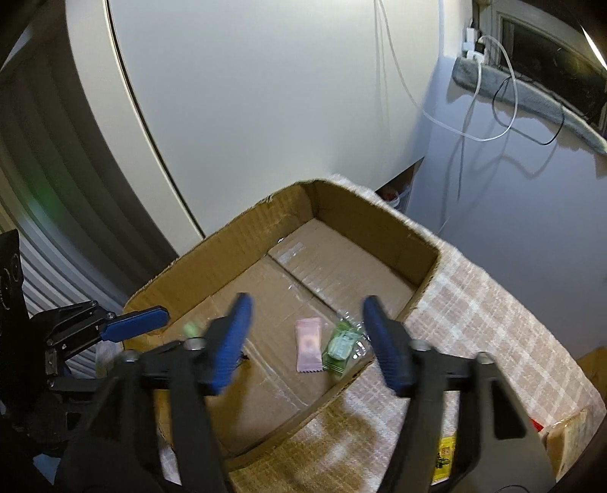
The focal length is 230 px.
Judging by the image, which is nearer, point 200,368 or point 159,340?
point 200,368

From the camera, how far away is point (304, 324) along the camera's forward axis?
20.6 cm

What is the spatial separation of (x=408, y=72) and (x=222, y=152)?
39.6cm

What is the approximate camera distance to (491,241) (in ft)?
1.77

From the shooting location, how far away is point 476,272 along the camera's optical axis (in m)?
0.22

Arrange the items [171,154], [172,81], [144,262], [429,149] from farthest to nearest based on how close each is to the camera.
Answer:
[429,149], [144,262], [171,154], [172,81]

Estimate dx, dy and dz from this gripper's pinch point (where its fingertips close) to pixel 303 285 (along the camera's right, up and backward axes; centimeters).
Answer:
(-0.2, -1.0, -10.5)

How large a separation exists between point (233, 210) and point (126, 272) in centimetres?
27.6

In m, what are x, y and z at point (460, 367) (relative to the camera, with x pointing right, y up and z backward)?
(0.058, -0.048, -0.063)

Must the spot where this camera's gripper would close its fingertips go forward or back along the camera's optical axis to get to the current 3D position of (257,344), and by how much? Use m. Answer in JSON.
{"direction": "forward", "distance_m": 0.070}

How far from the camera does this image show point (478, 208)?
0.54 meters

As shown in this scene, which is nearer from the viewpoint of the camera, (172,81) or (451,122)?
(172,81)

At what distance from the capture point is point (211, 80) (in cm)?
17.9

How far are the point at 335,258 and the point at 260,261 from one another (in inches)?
3.29

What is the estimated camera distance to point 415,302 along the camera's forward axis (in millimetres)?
150

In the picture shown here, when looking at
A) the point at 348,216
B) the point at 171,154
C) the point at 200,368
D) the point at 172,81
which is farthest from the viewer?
the point at 348,216

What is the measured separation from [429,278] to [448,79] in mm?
553

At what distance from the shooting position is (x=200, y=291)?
8.83 inches

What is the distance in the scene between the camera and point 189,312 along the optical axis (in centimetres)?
22.2

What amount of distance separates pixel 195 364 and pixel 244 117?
24.5 cm

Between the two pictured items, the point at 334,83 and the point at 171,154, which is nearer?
the point at 171,154

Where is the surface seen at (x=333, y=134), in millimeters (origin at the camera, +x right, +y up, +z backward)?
(44, 162, -333)

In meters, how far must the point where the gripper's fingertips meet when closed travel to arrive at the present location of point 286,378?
0.10

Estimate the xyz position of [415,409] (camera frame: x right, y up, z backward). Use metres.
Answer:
(0.031, -0.047, -0.047)

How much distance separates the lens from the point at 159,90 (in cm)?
15.1

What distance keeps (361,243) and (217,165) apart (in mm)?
185

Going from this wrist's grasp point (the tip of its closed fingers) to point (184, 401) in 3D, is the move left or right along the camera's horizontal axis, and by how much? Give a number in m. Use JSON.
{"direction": "left", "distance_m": 0.035}
